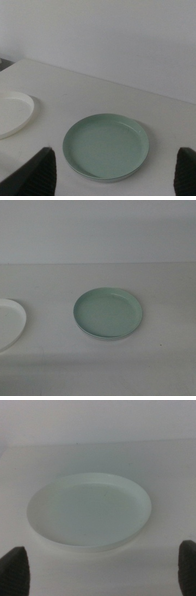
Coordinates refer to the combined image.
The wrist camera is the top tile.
### With 100 mm more along my pointing direction, would I still be short of the green bowl @ (106, 146)?
yes

### For alignment with the green bowl @ (106, 146), what lateral step should the arm take?
Should be 2 mm left.

